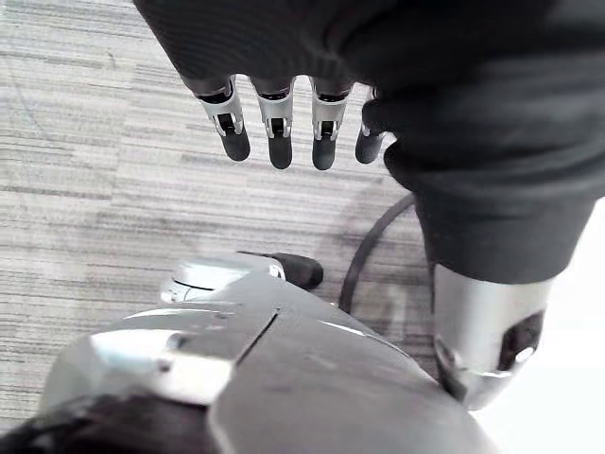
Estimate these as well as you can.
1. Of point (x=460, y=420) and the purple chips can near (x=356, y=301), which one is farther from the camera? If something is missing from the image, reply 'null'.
null
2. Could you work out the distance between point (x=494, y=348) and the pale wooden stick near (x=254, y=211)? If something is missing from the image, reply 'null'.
null
